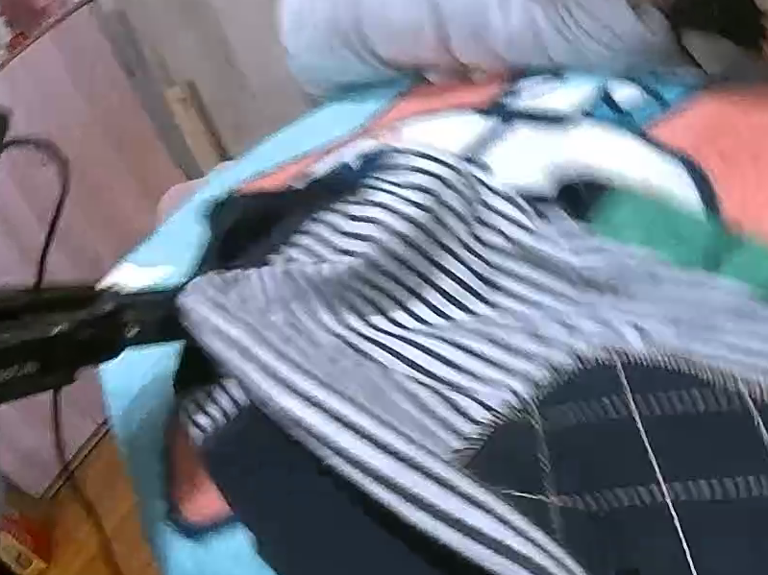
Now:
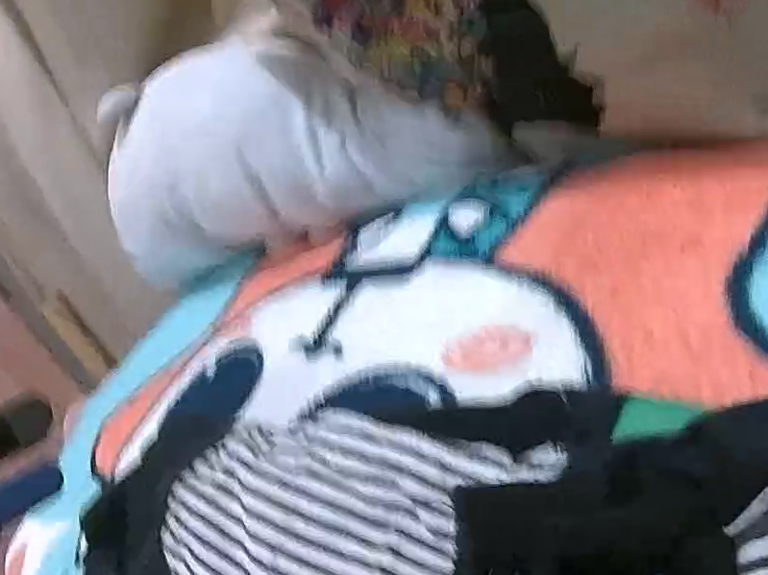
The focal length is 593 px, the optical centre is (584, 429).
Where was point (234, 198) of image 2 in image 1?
[410, 26]
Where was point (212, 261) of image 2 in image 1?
[368, 77]
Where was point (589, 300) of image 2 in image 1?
[719, 184]
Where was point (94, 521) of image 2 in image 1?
[227, 254]
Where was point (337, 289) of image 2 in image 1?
[492, 122]
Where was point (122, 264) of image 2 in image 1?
[271, 63]
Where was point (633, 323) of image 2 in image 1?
[750, 210]
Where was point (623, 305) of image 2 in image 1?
[745, 195]
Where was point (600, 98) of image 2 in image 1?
out of view
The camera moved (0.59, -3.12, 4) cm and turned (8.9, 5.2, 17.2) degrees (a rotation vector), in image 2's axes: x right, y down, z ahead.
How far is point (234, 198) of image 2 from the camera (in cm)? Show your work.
Match in image 1: (410, 26)
Lens distortion: too large to triangulate
Depth by eye ≈ 34.4 cm
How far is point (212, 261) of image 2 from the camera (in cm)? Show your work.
Match in image 1: (368, 77)
Lens distortion: too large to triangulate
Depth by eye ≈ 43.8 cm
